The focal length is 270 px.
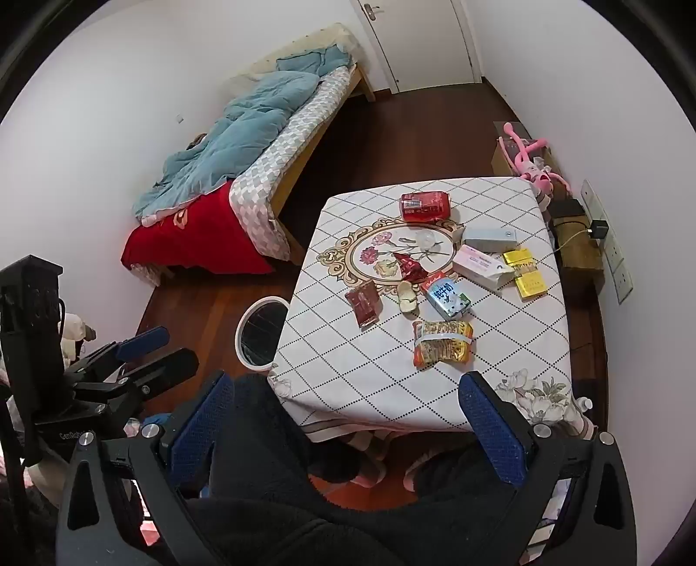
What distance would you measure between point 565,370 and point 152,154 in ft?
9.140

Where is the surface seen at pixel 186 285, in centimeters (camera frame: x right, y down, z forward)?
(-116.1, -7.6, 171.0)

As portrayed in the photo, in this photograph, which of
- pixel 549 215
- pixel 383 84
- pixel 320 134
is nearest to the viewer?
pixel 549 215

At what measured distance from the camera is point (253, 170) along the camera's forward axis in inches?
39.98

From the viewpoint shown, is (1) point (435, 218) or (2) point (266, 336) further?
(2) point (266, 336)

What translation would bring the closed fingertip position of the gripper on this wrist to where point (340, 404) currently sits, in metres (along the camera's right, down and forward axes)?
(-0.011, 0.155, 0.319)

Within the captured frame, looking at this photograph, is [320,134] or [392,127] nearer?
[320,134]

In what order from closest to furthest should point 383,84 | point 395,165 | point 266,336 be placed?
point 266,336 < point 395,165 < point 383,84

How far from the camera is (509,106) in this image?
1.404 meters

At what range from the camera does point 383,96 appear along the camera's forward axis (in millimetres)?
2149

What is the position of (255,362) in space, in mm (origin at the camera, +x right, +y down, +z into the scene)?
(-295, 216, 828)

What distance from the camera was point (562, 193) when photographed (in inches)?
29.02

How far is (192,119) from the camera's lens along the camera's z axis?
1928 mm

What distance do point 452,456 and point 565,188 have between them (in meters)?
1.024

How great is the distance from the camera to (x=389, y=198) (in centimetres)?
65.8

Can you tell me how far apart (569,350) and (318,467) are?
1.917 ft

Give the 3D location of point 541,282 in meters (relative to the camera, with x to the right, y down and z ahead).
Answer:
(0.351, -0.023, 0.389)

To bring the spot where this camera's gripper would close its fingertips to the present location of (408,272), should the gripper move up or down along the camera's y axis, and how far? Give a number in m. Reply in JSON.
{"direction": "up", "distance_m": 0.080}

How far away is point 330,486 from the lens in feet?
2.409

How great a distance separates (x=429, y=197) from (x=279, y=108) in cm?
116.7

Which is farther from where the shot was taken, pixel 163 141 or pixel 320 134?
pixel 163 141

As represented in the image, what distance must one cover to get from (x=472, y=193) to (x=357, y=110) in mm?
2176

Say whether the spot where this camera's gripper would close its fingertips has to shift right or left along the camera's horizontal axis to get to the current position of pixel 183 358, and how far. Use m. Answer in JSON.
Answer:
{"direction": "left", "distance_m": 0.094}

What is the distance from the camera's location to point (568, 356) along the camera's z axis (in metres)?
0.323

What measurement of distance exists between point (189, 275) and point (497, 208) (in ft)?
6.410

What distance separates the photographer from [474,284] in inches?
18.10

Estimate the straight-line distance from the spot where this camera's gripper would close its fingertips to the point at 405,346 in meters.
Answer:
0.347
